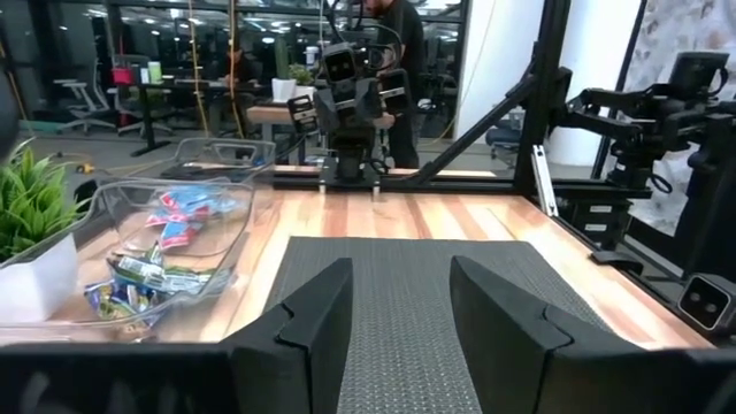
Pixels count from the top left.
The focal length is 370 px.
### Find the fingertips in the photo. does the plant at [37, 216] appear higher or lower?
The plant at [37, 216] is higher in the photo.

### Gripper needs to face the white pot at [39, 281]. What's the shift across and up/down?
Correction is 31.4 cm left and 12.0 cm down.

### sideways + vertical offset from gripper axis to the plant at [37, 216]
Go 31.1 cm left and 6.3 cm down.

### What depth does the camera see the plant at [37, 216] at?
Depth: 33.2 cm.

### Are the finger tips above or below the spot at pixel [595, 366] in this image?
In the image, the finger tips are above the spot at pixel [595, 366].

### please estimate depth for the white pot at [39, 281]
It's 33.7 cm away.

